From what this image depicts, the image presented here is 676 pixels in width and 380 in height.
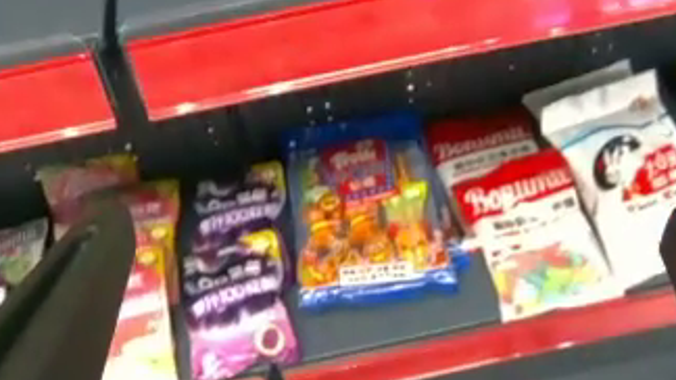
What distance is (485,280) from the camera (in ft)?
2.232

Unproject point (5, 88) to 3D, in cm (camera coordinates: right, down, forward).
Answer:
(-16.5, -4.9, 34.6)

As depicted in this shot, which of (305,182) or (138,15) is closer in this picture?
(138,15)

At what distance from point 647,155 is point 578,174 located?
74 mm

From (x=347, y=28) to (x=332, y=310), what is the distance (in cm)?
38.6

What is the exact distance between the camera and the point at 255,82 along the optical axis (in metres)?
0.353

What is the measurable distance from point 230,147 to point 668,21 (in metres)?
0.515

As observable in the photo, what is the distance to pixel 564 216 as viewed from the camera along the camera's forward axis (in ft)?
2.223

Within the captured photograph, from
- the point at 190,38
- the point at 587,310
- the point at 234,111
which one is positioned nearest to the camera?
the point at 190,38

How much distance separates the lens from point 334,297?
2.175 ft

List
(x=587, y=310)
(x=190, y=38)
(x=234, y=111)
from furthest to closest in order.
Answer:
(x=234, y=111)
(x=587, y=310)
(x=190, y=38)

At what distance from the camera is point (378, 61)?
35.4 centimetres

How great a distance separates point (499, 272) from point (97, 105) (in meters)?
0.444

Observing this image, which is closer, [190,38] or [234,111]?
[190,38]

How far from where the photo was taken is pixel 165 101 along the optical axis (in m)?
0.351

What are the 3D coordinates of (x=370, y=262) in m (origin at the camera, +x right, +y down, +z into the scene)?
(0.032, 0.074, 0.677)

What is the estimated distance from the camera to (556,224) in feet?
2.219

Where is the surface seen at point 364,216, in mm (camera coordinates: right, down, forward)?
(27, 29, 711)

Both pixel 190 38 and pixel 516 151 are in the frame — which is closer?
pixel 190 38

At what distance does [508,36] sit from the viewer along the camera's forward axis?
1.160 ft

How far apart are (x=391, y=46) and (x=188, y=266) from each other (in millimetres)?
445

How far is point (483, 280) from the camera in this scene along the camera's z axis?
0.681m

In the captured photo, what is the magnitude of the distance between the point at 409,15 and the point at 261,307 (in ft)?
1.320
